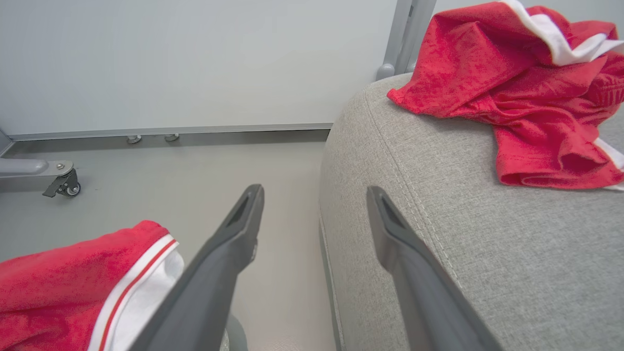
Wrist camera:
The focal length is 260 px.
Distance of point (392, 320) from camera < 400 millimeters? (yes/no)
Yes.
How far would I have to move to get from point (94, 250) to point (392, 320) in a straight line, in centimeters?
24.2 centimeters.
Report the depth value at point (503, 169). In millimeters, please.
185 millimeters.
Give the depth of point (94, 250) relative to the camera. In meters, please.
0.202 meters.
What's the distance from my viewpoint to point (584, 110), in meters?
0.205 meters.
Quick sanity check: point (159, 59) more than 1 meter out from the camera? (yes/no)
No.
